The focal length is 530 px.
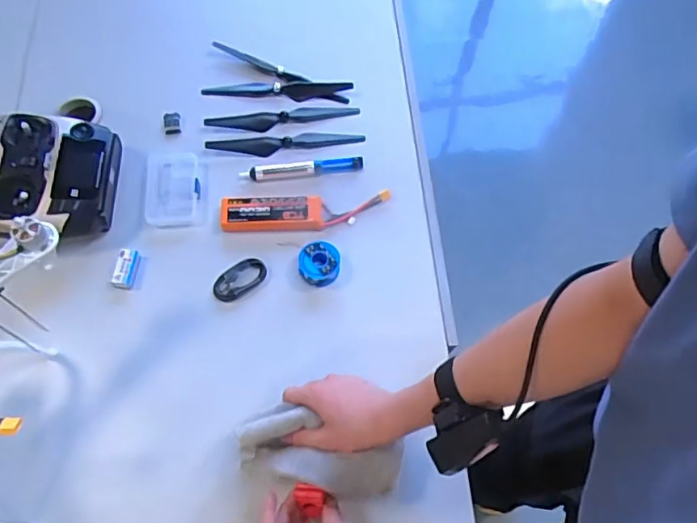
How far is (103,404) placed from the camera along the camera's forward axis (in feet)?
2.081

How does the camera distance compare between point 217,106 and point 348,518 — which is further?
point 217,106

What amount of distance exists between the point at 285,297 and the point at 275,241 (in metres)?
0.082

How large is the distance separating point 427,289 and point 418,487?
25.4 centimetres

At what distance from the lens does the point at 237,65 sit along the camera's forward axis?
0.838 metres

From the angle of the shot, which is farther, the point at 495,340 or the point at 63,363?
the point at 63,363

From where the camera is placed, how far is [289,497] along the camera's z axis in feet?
1.820

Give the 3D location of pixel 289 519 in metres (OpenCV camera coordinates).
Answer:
(-0.061, 0.266, 0.548)

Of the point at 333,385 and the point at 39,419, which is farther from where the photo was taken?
the point at 39,419

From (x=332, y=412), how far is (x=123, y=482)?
0.265 m

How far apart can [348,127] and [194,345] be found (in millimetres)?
395

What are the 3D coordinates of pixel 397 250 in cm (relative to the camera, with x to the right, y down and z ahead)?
(6.9, -1.5, 75.3)

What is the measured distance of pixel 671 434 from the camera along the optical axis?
32.7 centimetres

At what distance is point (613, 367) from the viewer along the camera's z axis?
1.291 ft

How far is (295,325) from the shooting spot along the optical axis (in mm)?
692

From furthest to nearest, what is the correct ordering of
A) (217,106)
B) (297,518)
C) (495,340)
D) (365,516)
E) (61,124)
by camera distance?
(217,106) → (61,124) → (365,516) → (297,518) → (495,340)

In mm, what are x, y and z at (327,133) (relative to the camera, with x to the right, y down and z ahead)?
(-31, -196, 811)

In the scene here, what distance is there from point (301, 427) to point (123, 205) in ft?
1.330

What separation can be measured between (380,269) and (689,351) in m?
0.460

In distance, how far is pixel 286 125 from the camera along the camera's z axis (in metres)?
0.797

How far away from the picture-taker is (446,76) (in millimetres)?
1839

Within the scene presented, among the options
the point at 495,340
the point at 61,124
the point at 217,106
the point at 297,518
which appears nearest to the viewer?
the point at 495,340

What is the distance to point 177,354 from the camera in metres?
0.662
